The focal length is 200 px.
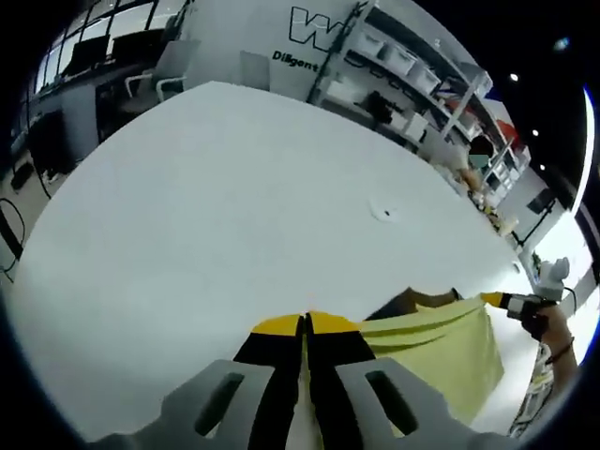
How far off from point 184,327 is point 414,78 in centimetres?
233.5

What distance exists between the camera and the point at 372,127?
1759 mm

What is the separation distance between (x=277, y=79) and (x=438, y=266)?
2.355 m

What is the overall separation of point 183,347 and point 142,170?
0.206 m

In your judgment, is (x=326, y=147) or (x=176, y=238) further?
(x=326, y=147)

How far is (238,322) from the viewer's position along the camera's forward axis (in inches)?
4.91

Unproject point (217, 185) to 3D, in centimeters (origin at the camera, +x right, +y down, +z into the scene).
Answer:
(-9.9, -4.6, 20.6)

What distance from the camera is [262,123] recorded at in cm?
37.5

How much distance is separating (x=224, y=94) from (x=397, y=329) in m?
0.661

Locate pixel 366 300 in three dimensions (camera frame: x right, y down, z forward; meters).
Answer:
(0.060, 0.073, 0.177)

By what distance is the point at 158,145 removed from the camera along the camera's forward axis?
21.5 centimetres

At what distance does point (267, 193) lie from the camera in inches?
8.97

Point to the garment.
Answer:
[441,342]

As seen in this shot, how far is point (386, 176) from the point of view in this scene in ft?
1.379

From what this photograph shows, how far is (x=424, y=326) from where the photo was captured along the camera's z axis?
15.5 centimetres

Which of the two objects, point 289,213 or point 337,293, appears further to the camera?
point 289,213

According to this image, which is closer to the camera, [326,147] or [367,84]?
[326,147]

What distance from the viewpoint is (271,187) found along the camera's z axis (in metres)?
0.239
